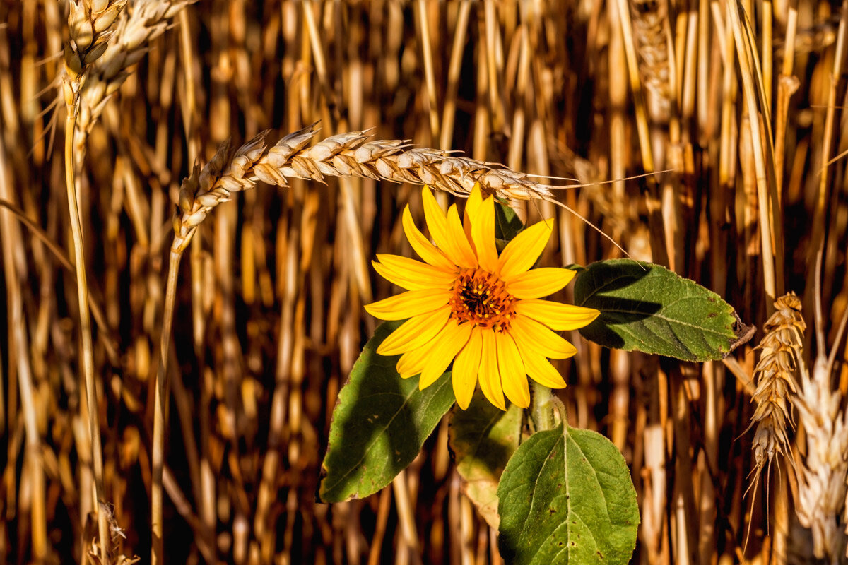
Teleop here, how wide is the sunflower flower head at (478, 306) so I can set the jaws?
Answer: 2 inches
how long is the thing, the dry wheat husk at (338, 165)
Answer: 4 inches
